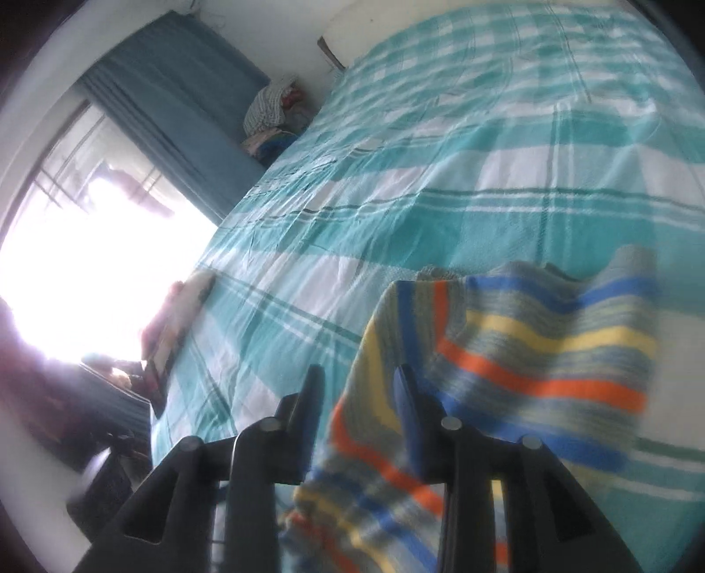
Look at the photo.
Tell me if the point at (372, 462) is farther away than the point at (517, 220). Reply YES or NO. -> NO.
Is the distance from the camera to the point at (235, 120) smaller than the distance from the camera to the point at (384, 150)? Reply YES or NO. -> NO.
the depth at the point at (462, 316)? -> Roughly 17.3cm.
